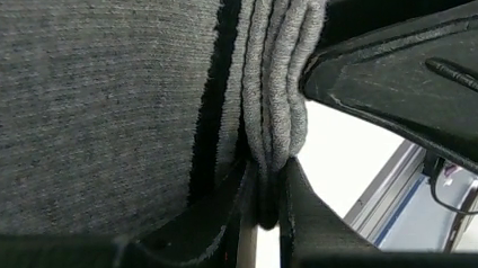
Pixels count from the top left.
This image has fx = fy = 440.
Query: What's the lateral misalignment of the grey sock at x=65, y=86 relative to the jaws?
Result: left 1.7 in
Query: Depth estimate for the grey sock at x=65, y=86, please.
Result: approximately 3.7 in
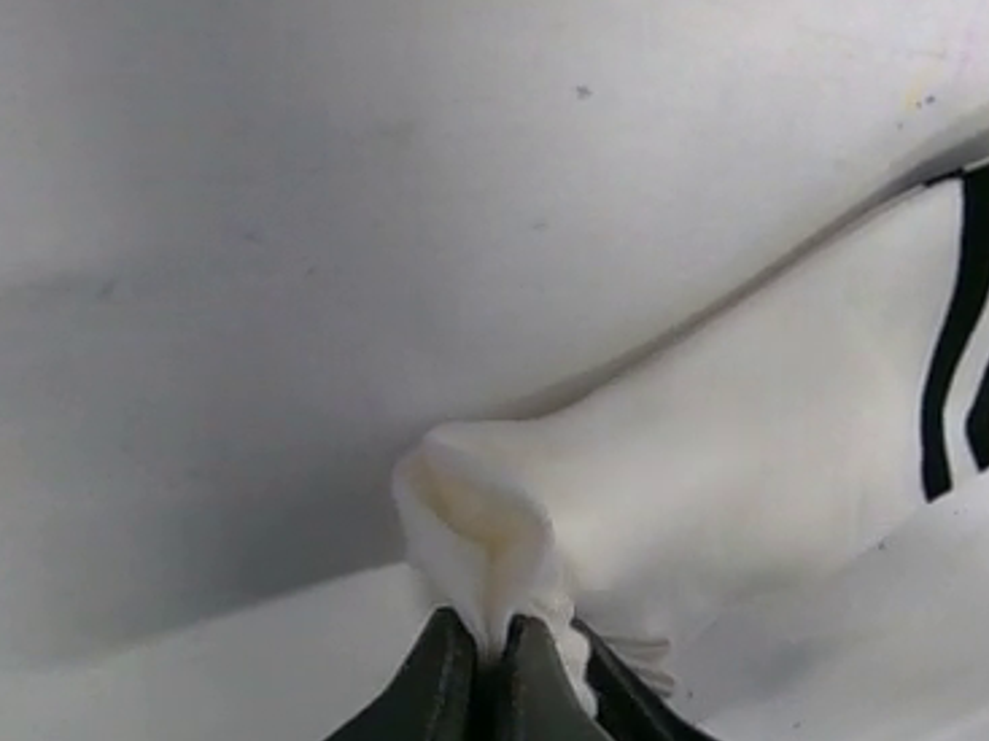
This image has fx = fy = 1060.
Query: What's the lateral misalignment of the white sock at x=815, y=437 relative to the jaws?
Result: right 2.1 in
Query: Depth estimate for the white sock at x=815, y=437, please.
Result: approximately 7.3 in
